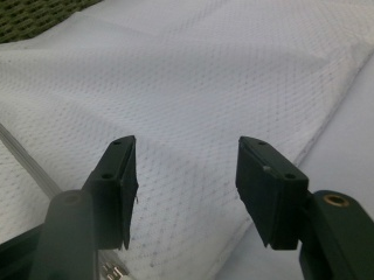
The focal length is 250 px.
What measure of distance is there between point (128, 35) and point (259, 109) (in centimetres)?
20.6

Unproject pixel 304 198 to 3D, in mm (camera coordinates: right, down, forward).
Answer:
(33, 17, 76)

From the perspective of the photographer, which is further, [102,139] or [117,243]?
[102,139]

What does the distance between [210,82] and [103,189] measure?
0.581 ft

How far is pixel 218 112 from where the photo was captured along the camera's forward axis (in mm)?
205

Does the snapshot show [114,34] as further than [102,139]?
Yes

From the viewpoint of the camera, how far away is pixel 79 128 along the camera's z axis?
8.08 inches

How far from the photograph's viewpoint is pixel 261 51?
246 mm

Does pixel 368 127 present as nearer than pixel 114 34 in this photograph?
Yes

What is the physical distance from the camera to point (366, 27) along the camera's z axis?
258mm

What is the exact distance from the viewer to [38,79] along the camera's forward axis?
0.839ft

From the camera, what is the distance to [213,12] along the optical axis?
32.8 centimetres

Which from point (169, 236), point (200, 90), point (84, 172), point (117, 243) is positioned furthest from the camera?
point (200, 90)

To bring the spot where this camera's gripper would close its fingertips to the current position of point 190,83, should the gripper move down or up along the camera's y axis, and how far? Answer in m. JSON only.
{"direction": "up", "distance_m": 0.058}

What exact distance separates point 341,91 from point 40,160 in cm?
23.6

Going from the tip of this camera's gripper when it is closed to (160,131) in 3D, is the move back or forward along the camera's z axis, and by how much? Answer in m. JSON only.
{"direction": "forward", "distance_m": 0.084}

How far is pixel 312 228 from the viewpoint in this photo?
0.07 meters

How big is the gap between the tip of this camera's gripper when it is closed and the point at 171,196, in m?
0.05

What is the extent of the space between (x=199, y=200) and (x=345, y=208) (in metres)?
0.09

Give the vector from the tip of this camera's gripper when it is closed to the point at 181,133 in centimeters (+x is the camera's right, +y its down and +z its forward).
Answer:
(-0.3, -1.1, 8.0)

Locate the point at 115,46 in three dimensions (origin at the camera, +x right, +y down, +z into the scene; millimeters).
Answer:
(-87, -115, 303)

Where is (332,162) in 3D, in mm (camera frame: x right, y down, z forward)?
(91, 14, 167)

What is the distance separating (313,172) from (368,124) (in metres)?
0.06

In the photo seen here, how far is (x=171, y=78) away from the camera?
0.784 ft

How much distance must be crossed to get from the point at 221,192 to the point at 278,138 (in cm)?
5.9

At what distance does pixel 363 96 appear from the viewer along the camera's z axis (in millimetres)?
200

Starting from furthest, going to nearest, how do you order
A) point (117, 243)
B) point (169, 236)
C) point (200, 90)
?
point (200, 90) > point (169, 236) > point (117, 243)
